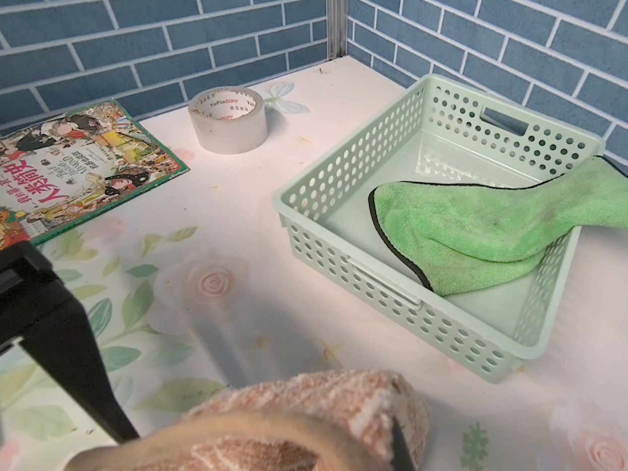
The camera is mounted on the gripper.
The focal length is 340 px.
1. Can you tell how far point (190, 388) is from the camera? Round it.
Point (190, 388) sits about 30cm away.
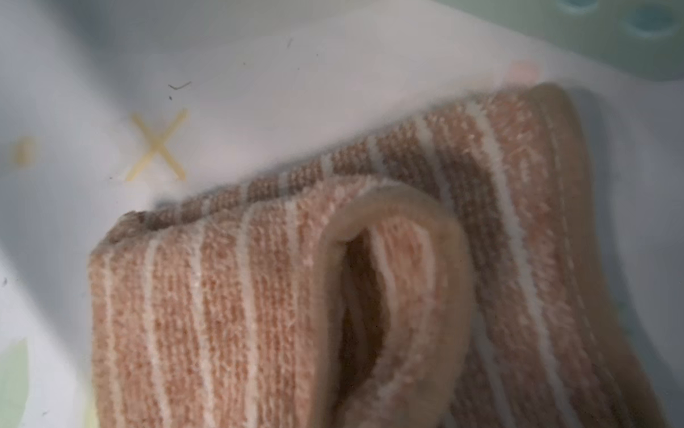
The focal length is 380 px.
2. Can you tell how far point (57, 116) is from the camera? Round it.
Point (57, 116) sits about 15cm away.
